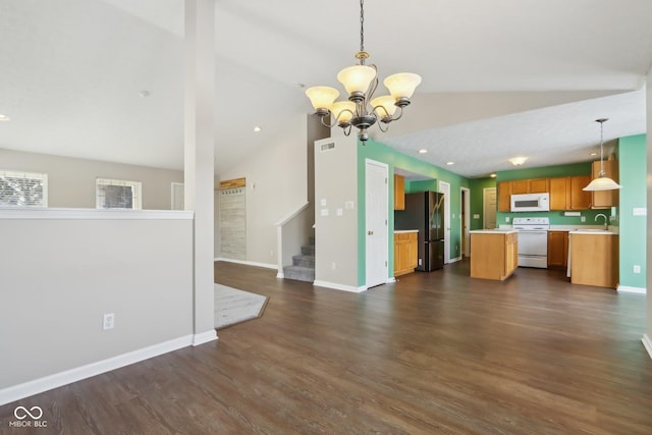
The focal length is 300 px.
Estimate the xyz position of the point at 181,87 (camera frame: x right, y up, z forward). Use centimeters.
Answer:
(-229, 207, 477)

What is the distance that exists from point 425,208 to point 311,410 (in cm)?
540

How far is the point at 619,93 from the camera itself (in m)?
3.11

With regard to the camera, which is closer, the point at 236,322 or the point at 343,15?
the point at 343,15

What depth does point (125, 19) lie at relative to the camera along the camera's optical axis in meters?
3.40

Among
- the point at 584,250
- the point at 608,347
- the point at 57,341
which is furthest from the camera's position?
the point at 584,250

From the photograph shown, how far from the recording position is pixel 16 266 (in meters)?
1.90

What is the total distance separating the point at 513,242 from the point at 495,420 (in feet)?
18.0

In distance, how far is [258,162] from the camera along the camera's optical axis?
7.43m

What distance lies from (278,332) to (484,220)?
855 cm

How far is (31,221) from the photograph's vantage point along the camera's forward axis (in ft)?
6.41

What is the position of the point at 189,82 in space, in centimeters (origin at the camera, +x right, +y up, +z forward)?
(-124, 124, 274)

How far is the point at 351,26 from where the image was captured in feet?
9.04

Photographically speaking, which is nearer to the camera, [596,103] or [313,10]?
[313,10]

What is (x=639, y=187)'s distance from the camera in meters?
4.52

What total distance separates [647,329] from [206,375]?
3.76m

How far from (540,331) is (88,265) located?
3.99 metres

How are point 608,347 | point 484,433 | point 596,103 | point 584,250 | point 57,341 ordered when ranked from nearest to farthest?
point 484,433 < point 57,341 < point 608,347 < point 596,103 < point 584,250

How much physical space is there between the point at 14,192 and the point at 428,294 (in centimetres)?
778

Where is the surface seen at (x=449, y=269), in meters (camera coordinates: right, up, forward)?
(2.78, -1.17, 6.73)

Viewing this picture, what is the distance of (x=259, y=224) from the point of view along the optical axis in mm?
7383

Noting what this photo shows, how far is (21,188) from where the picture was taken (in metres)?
5.83

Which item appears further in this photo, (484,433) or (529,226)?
(529,226)
